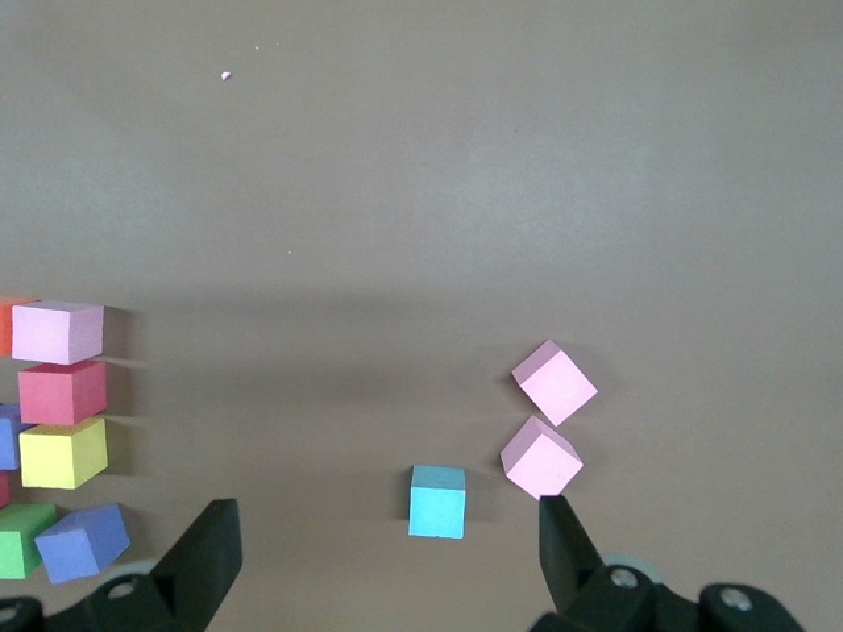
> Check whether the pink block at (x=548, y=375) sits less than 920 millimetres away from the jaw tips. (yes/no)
yes
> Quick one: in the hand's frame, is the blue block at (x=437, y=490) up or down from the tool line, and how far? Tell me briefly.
Shift 177 millimetres down.
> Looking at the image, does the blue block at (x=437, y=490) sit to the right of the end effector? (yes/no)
yes
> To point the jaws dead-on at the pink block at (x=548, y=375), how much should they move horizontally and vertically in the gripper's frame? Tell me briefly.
Go 145 millimetres to the right and 45 millimetres down.
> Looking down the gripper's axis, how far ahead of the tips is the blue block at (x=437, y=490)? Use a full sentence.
For the fingertips to be even with the blue block at (x=437, y=490), the arm must advance 384 millimetres.
